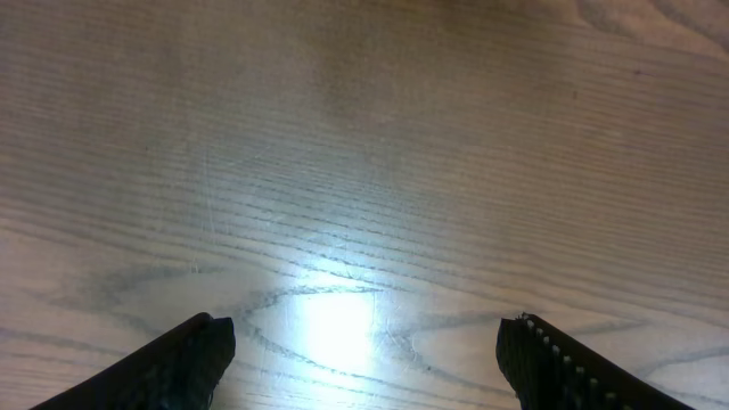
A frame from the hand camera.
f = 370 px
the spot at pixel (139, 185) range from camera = 22 cm
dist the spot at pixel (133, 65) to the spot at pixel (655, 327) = 39 cm
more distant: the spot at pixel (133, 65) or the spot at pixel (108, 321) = The spot at pixel (108, 321)
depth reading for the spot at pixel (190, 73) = 20 cm
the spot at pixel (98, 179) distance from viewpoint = 21 cm
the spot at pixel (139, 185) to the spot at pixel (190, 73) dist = 7 cm
